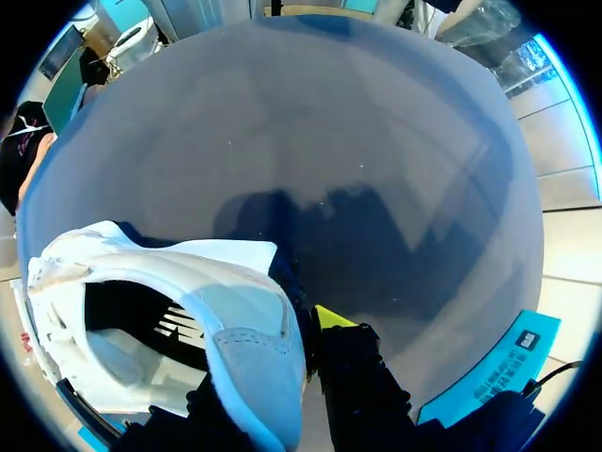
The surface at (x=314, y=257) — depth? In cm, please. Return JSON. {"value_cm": 16.0}
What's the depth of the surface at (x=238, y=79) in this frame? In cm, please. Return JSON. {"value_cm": 15.6}
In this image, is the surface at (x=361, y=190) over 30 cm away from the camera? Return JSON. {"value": false}
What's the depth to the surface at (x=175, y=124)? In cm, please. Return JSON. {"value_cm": 15.0}
